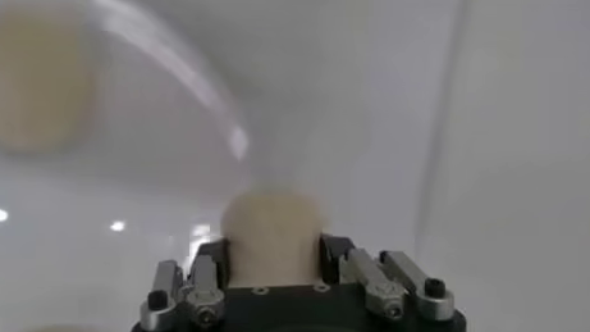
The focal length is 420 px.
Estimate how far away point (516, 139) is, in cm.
47.8
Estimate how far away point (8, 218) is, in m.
0.276
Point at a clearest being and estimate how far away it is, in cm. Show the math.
Position in the image: (18, 80)
Opposite edges: (7, 147), (31, 12)
Size in the image = √((31 - 7)² + (147 - 12)²) = 137 px
Actual size ≈ 8.7 cm
Distance from the camera = focal length · actual size / size in the image = 420 · 8.7 / 137 = 26.7 cm
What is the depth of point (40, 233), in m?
0.285
